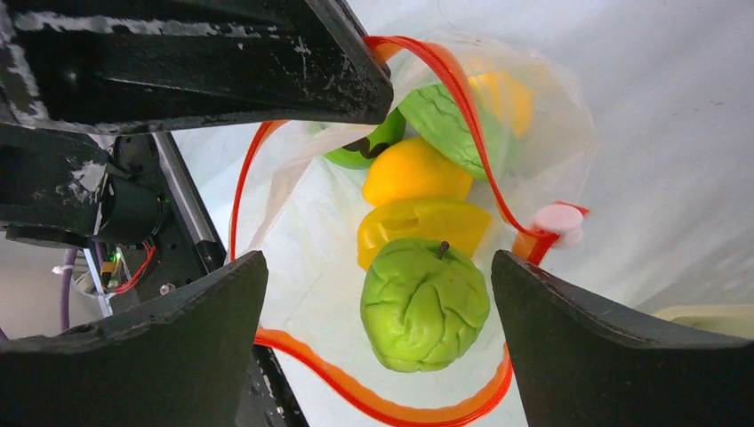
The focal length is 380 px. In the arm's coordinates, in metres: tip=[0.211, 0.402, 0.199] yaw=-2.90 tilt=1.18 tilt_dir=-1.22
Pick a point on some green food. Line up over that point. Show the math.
Green food: pixel (425, 298)
Going straight down, the gripper lands at: (399, 273)
Offset right in the picture ~ 0.012 m
Offset up in the picture ~ -0.012 m
Picture right, in the arm's axes = (cos(yaw), sin(yaw)) = (cos(-2.90), sin(-2.90)) = (-0.971, -0.239)
Picture up, in the arm's axes = (-sin(yaw), cos(yaw)) = (0.239, -0.971)
Move = offset right * picture right + offset up * picture up = 0.012 * (-0.971, -0.239) + (-0.012) * (0.239, -0.971) = (-0.015, 0.009) m
Goal = tip + move = (0.211, 0.402) + (-0.015, 0.009) = (0.196, 0.411) m
Length of the move = sqrt((-0.015)**2 + 0.009**2) = 0.017 m
Lined up to begin with (within 0.02 m)? 0.017 < 0.02, so yes
